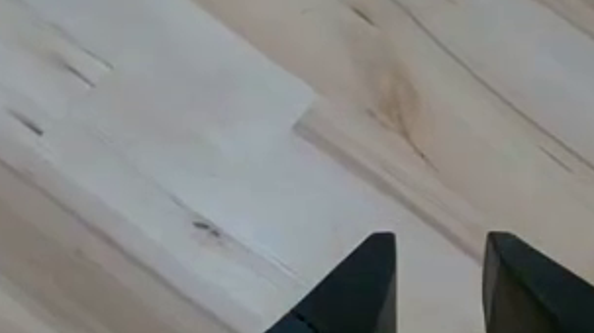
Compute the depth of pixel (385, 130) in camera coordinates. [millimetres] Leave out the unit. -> 264
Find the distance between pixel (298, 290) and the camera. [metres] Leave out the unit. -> 0.236
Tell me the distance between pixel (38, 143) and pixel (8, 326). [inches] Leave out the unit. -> 2.6
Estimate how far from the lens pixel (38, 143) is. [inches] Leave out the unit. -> 9.7
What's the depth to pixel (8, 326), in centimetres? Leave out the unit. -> 22.4
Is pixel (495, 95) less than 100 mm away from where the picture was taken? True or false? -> False.
